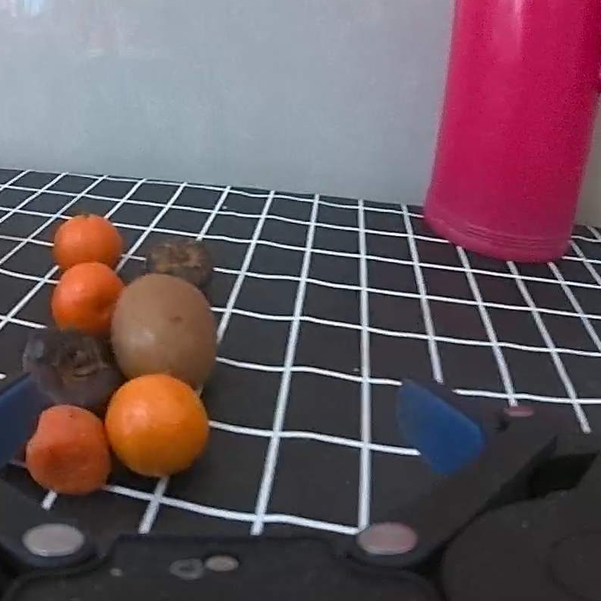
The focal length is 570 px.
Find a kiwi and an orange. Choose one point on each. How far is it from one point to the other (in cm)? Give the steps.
Kiwi: at (162, 329), depth ≈ 23.7 cm
Orange: at (158, 428), depth ≈ 19.5 cm
Difference across the image ≈ 3.1 cm
Depth difference = 23.7 - 19.5 = 4.2 cm
Total distance = √(difference across the image² + depth difference²) = √(3.1² + 4.2²) = 5.2 cm
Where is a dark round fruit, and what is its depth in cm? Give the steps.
Location: (175, 257)
Edge pixels: (148, 249), (213, 269)
Apparent span = √((213 - 148)² + (269 - 249)²) = 68 px
Real span ≈ 4.0 cm
Distance from the camera = focal length · real span / apparent span = 570 · 4.0 / 68 = 33.5 cm
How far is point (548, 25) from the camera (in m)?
0.336
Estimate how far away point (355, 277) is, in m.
0.369
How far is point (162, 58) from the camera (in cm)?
51.0
